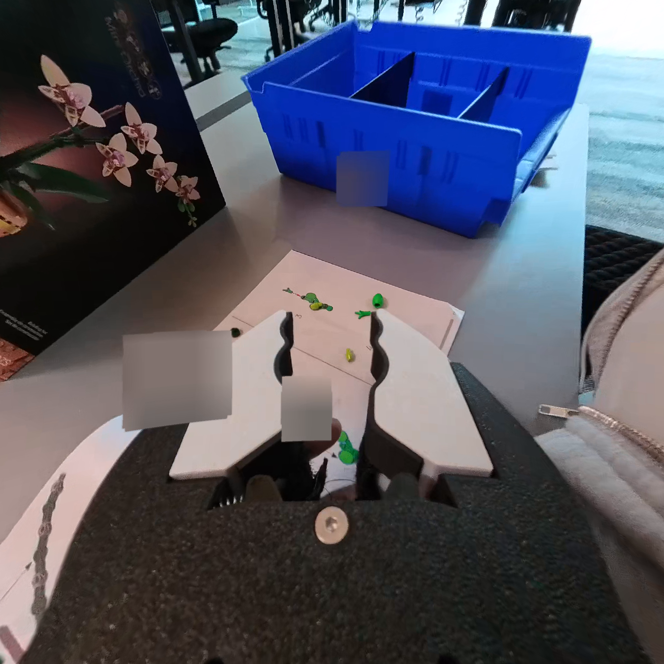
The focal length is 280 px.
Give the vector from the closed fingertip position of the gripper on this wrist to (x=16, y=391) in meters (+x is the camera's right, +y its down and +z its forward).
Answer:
(-0.239, 0.054, 0.067)

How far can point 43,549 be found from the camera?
15.1 centimetres

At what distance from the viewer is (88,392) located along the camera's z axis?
0.208m

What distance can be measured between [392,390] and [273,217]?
0.295 m

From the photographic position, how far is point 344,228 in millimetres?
304

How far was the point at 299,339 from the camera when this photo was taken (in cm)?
22.5

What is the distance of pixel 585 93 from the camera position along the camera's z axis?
216.8 cm

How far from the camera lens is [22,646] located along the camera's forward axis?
13.2cm

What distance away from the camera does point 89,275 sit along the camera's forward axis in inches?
9.41

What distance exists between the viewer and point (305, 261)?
10.90 inches

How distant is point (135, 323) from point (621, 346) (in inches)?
13.53

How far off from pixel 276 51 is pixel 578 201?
3388 millimetres

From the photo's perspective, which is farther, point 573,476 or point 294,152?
point 294,152

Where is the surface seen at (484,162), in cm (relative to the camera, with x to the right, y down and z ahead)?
(11.9, -13.3, 21.7)

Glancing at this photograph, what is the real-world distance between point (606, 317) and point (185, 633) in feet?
0.814

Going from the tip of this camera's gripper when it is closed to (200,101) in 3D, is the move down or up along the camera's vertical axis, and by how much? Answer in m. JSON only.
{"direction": "up", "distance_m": 0.453}

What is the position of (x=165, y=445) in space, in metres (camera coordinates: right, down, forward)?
(-0.041, 0.028, 0.068)

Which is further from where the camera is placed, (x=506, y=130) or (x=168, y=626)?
(x=506, y=130)

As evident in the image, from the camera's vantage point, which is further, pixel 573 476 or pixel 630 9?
pixel 630 9

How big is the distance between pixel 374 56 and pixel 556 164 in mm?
275

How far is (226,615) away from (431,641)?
29 mm

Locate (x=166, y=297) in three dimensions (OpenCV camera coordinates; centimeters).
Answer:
(-15.3, -3.2, 25.8)

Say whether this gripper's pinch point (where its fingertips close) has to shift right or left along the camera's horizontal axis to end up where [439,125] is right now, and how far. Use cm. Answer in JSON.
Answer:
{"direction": "right", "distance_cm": 8.3}

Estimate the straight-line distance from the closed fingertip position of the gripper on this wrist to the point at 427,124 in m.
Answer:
0.189

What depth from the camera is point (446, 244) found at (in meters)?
0.279

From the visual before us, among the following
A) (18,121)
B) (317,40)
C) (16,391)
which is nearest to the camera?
(18,121)

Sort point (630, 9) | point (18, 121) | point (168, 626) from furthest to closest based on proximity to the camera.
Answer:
point (630, 9) → point (18, 121) → point (168, 626)
